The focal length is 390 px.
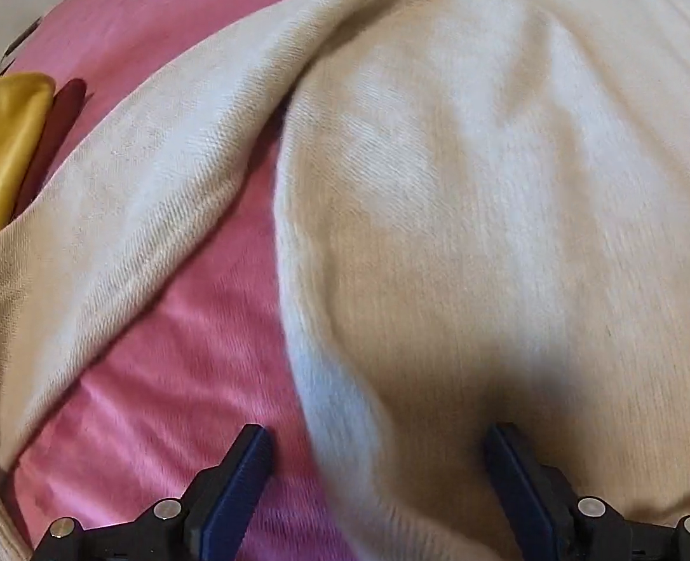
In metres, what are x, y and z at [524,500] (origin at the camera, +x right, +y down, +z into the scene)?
(0.042, 0.051, 0.074)

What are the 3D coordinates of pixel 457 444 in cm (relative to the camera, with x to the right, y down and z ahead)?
(3.3, 4.7, 10.4)

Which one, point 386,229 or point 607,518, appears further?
point 386,229

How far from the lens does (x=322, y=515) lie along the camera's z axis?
0.340 feet

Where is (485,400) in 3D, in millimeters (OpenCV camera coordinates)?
(42, 35, 108)

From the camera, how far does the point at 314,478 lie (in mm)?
108

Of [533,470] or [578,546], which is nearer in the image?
[578,546]

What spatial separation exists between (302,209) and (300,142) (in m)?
0.033

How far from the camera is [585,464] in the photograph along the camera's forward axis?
0.299ft

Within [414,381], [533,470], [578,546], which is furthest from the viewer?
[414,381]

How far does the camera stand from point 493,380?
0.109 m

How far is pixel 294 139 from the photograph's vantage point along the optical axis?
5.96 inches

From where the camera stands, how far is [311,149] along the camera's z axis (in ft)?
0.492

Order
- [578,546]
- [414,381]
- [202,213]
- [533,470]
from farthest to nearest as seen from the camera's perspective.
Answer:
[202,213] > [414,381] > [533,470] > [578,546]

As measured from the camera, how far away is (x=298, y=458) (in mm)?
112

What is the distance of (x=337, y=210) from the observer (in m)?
0.139

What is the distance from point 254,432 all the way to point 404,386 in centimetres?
4.6

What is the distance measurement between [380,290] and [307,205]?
0.042 metres

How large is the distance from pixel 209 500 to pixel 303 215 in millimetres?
96

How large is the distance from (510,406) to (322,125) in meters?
0.128

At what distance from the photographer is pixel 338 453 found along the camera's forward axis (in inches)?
4.06

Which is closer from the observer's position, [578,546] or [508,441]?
[578,546]

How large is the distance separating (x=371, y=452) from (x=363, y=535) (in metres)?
0.024
